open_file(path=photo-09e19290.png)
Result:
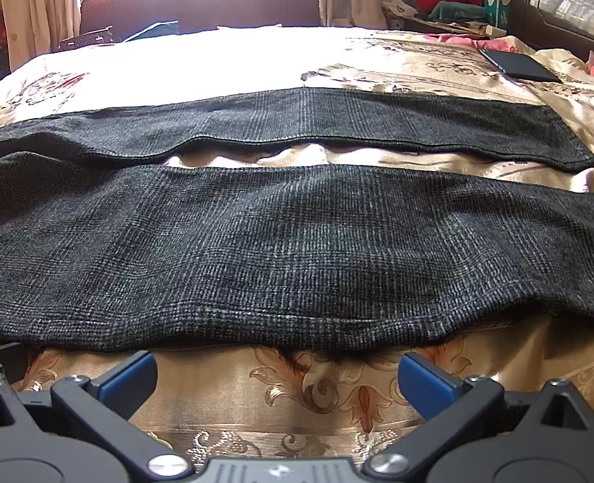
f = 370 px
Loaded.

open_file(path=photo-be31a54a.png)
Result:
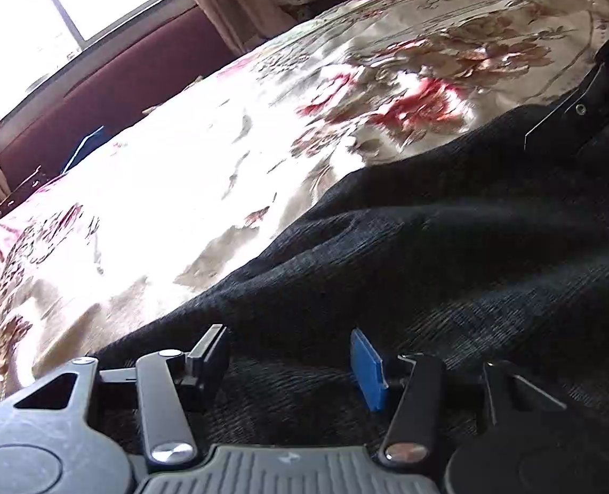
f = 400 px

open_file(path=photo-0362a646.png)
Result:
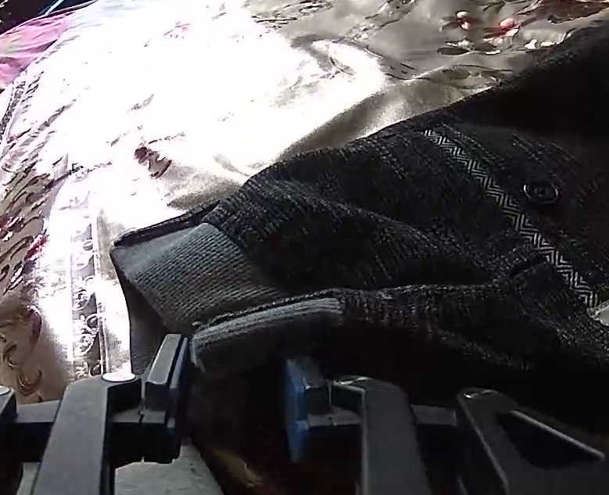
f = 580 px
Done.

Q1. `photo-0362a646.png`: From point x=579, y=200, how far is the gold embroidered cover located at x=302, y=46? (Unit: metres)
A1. 0.352 metres

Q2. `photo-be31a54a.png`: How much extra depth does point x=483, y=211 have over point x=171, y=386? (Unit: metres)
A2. 0.084 metres

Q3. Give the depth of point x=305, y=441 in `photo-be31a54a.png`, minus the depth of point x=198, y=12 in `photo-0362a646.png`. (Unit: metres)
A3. -0.580 metres

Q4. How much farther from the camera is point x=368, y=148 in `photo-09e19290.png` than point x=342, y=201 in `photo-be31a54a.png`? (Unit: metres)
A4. 0.115 metres

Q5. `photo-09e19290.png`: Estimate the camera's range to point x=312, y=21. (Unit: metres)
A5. 1.930 metres

